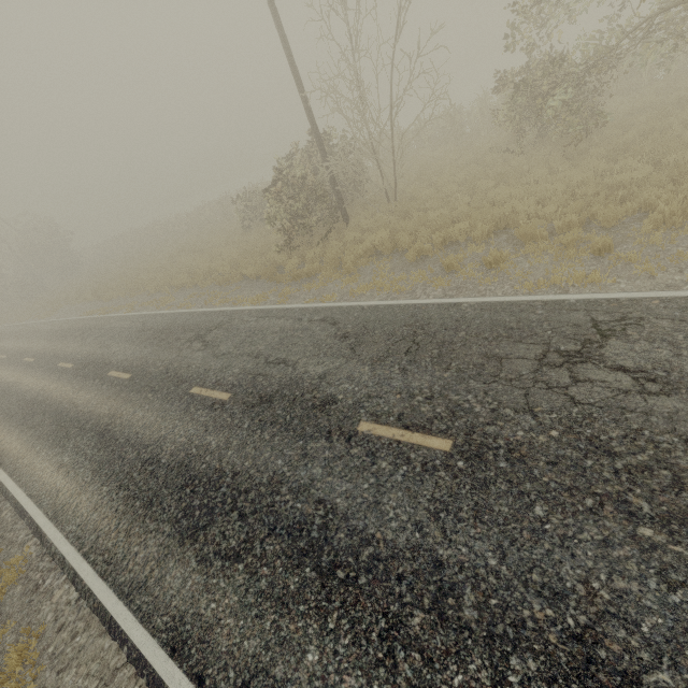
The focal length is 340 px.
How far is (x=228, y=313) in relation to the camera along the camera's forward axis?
1184cm

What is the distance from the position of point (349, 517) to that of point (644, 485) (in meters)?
3.24

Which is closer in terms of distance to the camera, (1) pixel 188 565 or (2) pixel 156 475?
(1) pixel 188 565

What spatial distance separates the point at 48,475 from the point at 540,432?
1036cm

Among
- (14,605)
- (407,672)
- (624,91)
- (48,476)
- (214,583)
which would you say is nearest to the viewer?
(407,672)

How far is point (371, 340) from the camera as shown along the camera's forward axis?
735 cm

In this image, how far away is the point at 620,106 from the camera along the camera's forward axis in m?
12.4

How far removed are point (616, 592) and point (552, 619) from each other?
605 mm

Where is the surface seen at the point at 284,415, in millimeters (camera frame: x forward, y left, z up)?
(6461, 1121, -1343)

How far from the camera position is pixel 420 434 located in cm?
500

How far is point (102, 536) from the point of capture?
5961 millimetres

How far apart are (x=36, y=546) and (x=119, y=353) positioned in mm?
7294

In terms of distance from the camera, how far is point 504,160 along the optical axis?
45.6 ft

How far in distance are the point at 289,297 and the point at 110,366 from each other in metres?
6.73

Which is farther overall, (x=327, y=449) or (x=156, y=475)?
(x=156, y=475)

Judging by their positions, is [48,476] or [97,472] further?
[48,476]

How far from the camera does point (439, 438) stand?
484 centimetres

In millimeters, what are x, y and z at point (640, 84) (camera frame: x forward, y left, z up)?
(13734, -11824, 10365)

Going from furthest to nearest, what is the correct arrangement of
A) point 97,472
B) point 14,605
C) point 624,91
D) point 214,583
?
point 624,91, point 97,472, point 14,605, point 214,583

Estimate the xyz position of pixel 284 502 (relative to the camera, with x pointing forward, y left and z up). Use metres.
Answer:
(5.01, 0.87, -2.31)

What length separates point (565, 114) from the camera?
9.90 m

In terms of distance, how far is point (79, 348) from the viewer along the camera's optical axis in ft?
49.1
